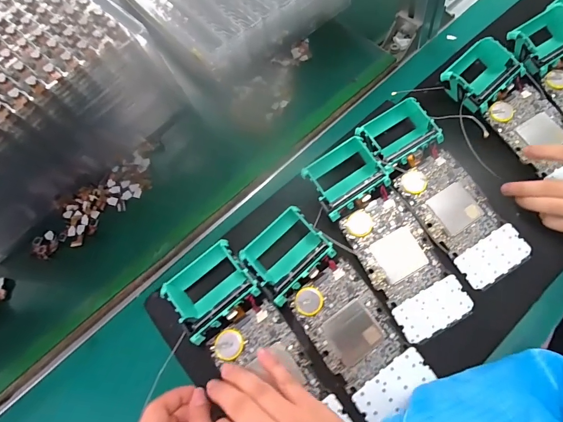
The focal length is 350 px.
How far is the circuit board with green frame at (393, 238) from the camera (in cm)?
33.3
